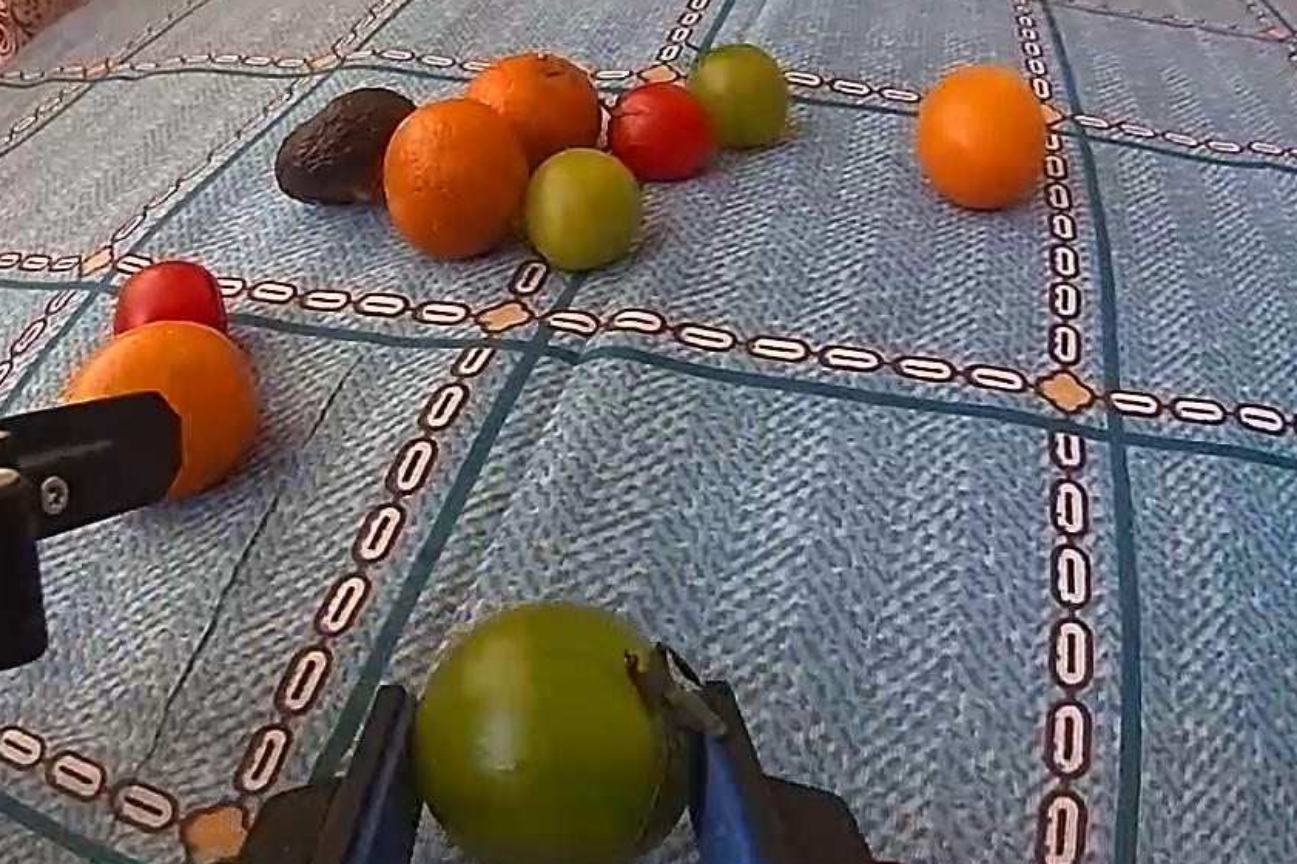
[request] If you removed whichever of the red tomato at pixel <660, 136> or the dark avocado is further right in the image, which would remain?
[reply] the dark avocado
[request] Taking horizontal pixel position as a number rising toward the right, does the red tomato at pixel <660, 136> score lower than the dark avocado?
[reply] no
